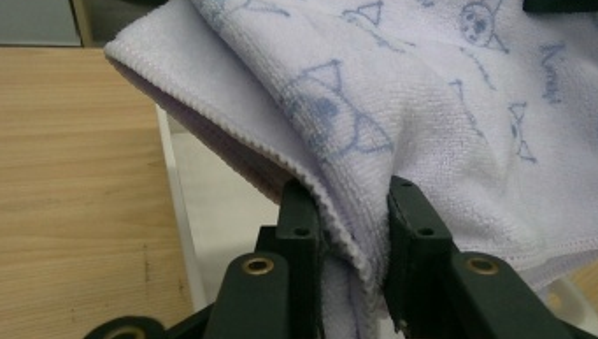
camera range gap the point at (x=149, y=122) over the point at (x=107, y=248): 94 mm
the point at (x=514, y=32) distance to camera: 166 mm
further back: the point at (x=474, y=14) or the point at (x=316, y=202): The point at (x=474, y=14)
